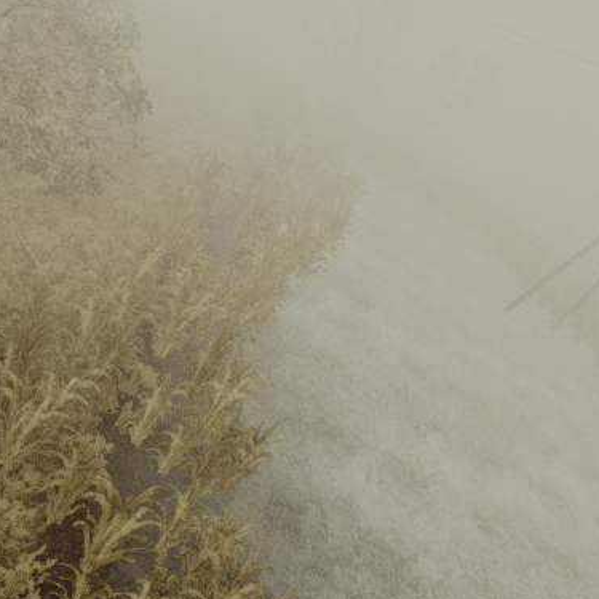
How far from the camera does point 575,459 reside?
15.5 m

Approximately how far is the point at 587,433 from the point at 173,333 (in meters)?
15.5

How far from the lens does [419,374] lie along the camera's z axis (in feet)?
48.2

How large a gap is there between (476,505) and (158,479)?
7232 millimetres

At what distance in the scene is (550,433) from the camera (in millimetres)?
15979

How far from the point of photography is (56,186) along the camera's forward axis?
11753 millimetres

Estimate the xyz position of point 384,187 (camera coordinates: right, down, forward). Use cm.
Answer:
(503, -649, 2922)

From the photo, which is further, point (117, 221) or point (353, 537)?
point (117, 221)

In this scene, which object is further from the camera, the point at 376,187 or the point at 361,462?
the point at 376,187

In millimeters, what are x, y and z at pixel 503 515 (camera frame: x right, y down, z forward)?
(4870, 5115, 11517)

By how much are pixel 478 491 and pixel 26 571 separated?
9376mm

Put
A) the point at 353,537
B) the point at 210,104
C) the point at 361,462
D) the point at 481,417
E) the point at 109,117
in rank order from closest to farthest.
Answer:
the point at 353,537 → the point at 361,462 → the point at 109,117 → the point at 481,417 → the point at 210,104

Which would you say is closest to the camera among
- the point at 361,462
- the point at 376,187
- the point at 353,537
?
the point at 353,537

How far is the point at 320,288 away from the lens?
51.6 ft

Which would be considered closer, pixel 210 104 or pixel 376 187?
pixel 210 104

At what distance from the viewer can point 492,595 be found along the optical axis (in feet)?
31.0

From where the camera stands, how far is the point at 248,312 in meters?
10.6

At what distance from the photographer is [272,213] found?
46.5 feet

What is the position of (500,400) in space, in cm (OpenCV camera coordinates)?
(668, 332, 1607)

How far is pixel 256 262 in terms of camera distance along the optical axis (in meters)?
12.0
